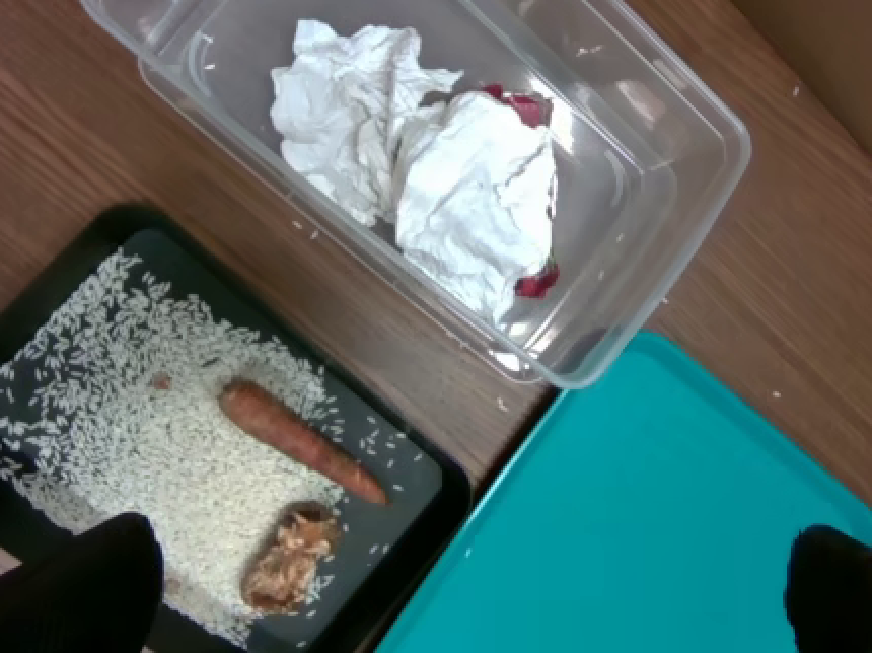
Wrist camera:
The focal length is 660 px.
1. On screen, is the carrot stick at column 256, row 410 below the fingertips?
No.
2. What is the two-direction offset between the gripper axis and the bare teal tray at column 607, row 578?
Right 92 mm, then down 300 mm.
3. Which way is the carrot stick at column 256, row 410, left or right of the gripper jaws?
Left.
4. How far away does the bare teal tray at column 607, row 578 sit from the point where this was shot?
Roughly 468 mm.
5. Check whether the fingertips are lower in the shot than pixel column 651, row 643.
No.
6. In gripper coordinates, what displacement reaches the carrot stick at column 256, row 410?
Left 129 mm, then down 145 mm, then forward 250 mm.
